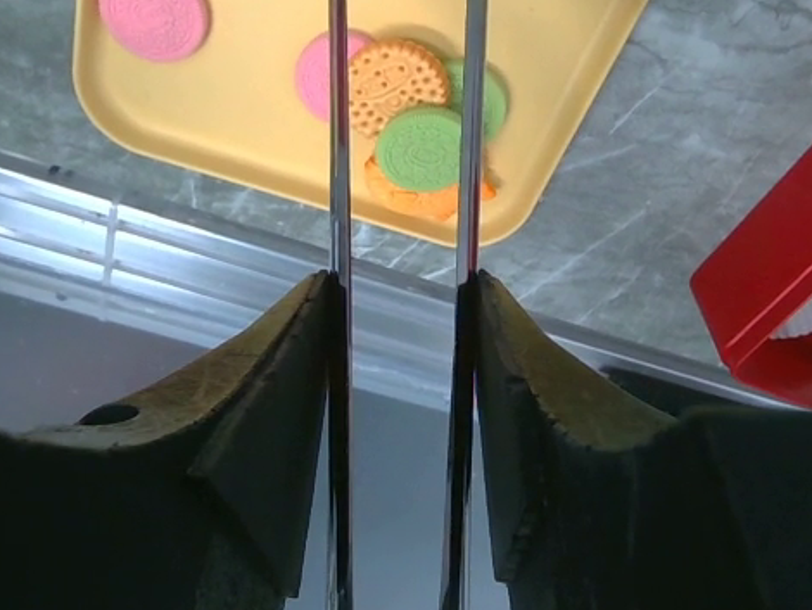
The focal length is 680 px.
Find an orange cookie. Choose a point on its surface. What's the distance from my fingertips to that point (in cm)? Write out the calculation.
Where the fingertips would meet: pixel (401, 291), depth ~ 14.9 cm
Orange cookie: pixel (396, 73), depth ~ 28.6 cm
Ahead = object depth - fingertip depth = 28.6 - 14.9 = 13.7 cm
Right of the fingertips ~ -0.7 cm
Down from the fingertips ~ -7.5 cm
Distance = sqrt(ahead**2 + right**2 + down**2) = sqrt(13.7**2 + (-0.7)**2 + (-7.5)**2) = 15.6 cm
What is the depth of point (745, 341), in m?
0.321
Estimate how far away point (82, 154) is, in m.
0.340
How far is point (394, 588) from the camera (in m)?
0.576
